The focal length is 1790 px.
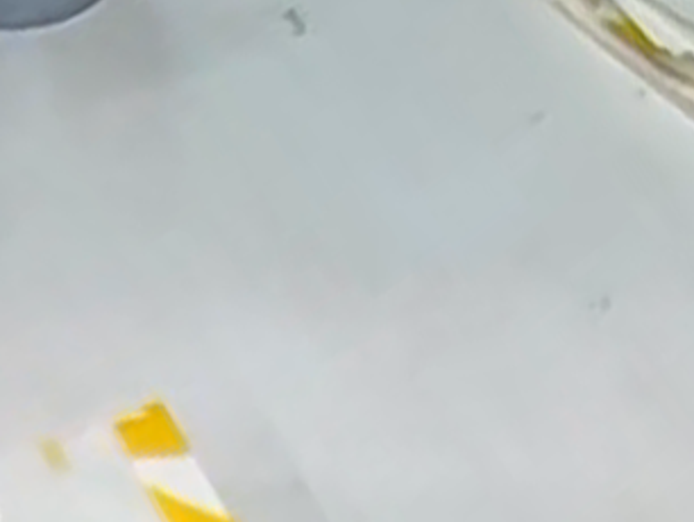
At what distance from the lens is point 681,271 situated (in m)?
0.698

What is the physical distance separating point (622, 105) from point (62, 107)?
0.250m

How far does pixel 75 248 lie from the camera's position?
0.728 meters

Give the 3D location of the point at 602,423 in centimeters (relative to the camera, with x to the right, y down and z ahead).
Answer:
(9.0, 5.7, 63.3)

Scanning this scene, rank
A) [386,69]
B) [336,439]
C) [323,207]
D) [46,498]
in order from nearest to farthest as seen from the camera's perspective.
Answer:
1. [46,498]
2. [336,439]
3. [323,207]
4. [386,69]

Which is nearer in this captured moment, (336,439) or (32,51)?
(336,439)

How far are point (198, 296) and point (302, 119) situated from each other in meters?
0.120

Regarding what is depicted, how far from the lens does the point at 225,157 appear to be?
2.539 feet

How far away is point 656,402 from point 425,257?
120 mm

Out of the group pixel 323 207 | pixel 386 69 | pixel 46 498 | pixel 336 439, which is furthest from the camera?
pixel 386 69

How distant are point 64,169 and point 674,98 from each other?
0.267 metres

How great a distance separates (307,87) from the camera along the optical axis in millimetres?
817

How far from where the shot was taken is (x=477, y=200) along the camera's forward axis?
2.429 ft

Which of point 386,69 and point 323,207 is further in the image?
point 386,69

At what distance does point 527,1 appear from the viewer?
86.1 centimetres

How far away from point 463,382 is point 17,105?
271 mm

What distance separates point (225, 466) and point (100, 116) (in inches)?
8.61

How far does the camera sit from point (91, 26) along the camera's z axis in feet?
2.877

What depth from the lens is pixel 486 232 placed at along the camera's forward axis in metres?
0.724

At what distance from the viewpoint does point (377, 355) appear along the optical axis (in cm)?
67.3

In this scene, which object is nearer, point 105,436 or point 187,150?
point 105,436

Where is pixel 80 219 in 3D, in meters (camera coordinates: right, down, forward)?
(-0.109, -0.017, 0.740)

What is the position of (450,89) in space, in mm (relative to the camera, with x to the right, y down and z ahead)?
(46, -77, 803)
